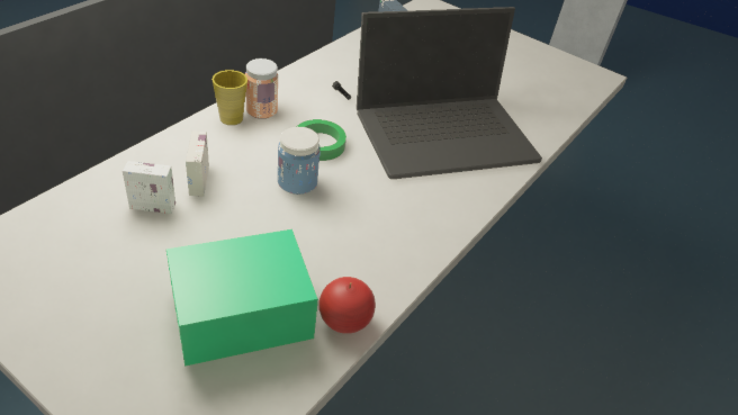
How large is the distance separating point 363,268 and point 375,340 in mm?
141

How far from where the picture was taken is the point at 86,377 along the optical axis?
0.819 metres

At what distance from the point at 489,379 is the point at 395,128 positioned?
0.852 meters

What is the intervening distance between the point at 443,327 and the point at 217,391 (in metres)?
1.148

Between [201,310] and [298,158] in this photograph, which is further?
[298,158]

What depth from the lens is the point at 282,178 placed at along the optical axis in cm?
111.2

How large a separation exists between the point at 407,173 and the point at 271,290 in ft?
1.448

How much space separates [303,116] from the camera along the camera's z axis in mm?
1313

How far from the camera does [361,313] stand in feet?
2.883

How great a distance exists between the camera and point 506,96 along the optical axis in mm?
1466

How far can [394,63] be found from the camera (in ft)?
4.267

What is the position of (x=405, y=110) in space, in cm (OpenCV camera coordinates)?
(7.8, -20.6, 134.9)

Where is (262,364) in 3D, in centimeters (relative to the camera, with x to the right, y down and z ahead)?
(-14.7, 21.8, 86.6)

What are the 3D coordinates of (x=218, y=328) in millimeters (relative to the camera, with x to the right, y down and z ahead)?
(-197, 159, 818)

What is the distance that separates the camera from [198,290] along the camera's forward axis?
2.730ft

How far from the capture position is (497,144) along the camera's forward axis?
1.299 meters

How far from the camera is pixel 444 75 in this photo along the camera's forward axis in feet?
4.443

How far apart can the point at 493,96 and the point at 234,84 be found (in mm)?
571

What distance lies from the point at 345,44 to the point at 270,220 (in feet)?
2.140
